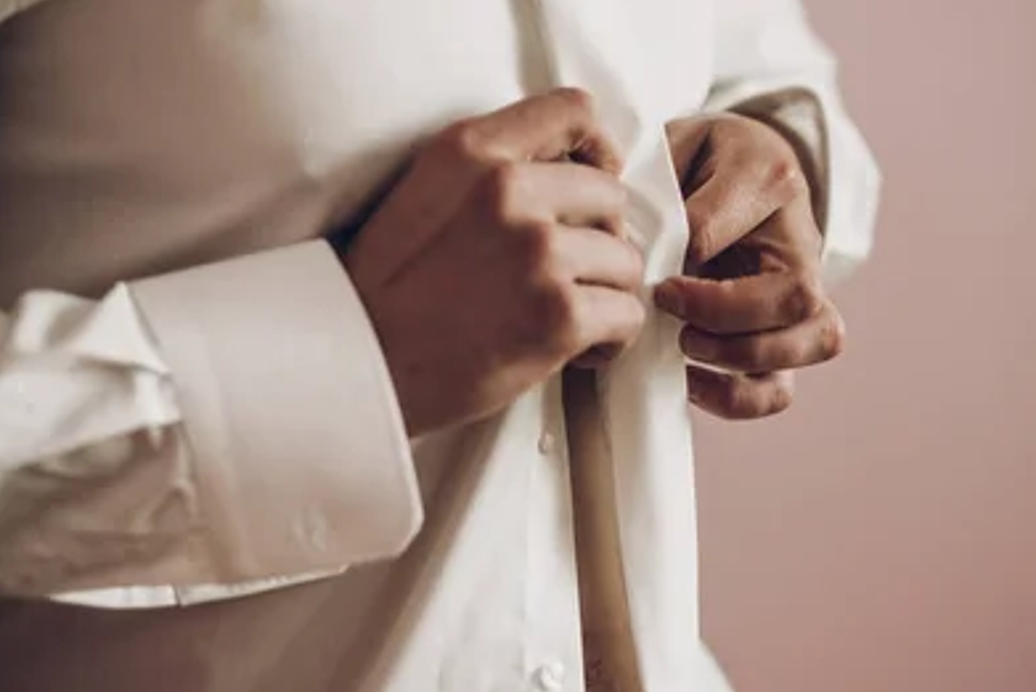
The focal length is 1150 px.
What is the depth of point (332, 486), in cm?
33.8
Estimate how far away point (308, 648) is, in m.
0.40
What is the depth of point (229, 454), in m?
0.33
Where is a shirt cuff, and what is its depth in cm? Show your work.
Location: (284, 414)
Opposite edges: (229, 261), (340, 566)
Size in the image = sqrt((340 - 229)^2 + (566 - 261)^2) = 325 px
Actual size ≈ 9.5 cm
Distance = focal length * actual size / size in the image = 1150 * 9.5 / 325 = 33.6 cm
